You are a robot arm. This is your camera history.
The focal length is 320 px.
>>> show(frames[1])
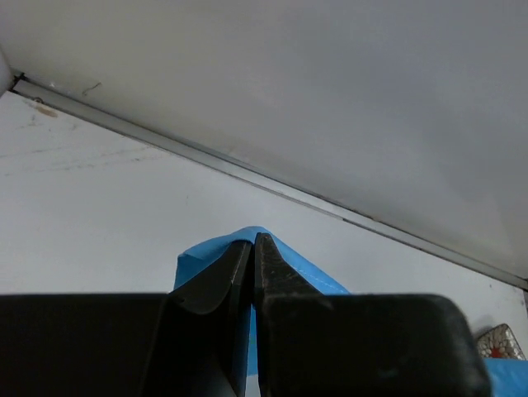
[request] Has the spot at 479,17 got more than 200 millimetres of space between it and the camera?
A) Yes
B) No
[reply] A
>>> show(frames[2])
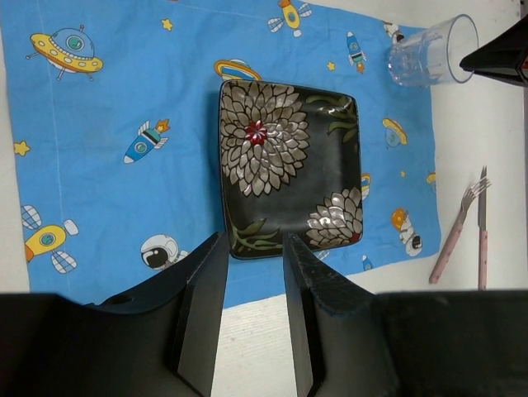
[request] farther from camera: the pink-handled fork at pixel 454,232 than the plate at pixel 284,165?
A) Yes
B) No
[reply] A
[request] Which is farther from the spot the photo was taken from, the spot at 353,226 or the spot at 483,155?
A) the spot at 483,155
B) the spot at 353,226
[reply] A
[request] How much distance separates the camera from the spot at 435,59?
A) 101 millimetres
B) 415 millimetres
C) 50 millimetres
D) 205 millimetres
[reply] B
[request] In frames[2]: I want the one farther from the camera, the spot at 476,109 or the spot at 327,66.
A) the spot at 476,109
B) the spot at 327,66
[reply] A
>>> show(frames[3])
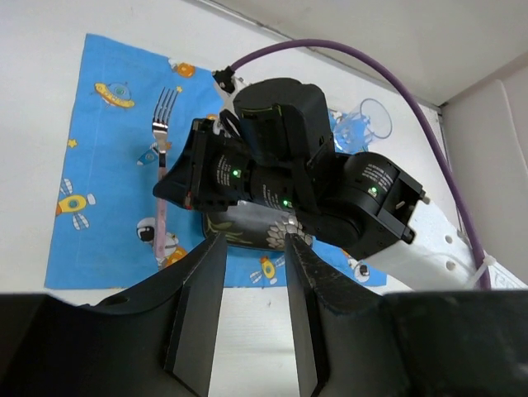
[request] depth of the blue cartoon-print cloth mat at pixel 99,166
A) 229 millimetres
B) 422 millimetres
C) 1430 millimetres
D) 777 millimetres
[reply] B
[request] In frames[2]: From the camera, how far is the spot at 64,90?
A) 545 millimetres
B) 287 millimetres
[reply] B
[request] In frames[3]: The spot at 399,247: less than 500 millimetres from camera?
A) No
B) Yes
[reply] B
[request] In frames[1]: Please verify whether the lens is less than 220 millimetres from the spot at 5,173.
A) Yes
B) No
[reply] B
